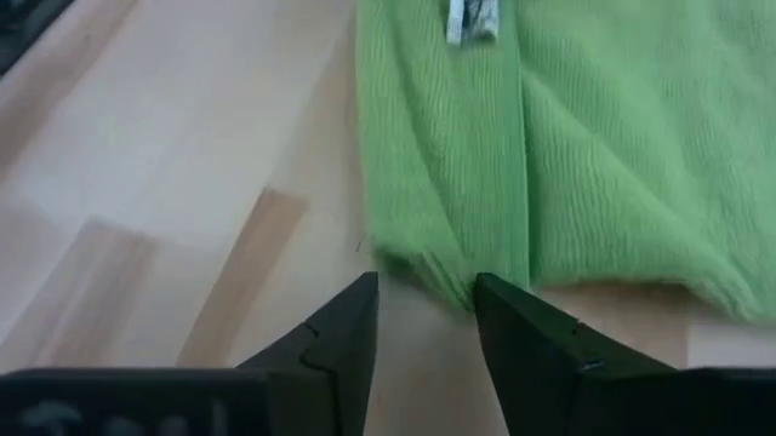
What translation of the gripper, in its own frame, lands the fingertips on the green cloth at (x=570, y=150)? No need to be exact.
Shift 2 inches right, 1 inch up and 1 inch forward.
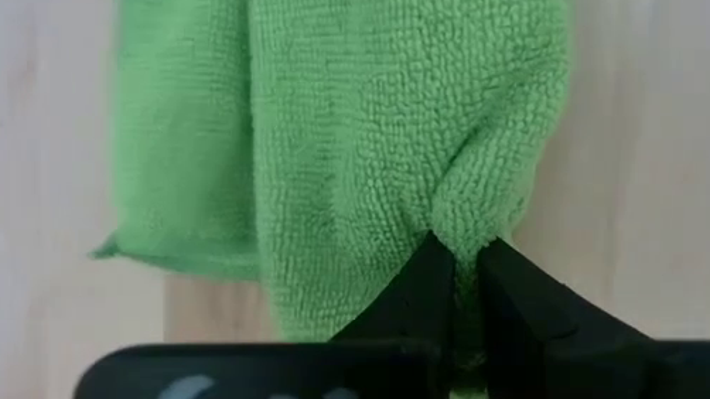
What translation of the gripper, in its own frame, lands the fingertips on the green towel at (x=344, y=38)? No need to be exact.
Shift 1 inch left, 2 inches up and 1 inch forward.
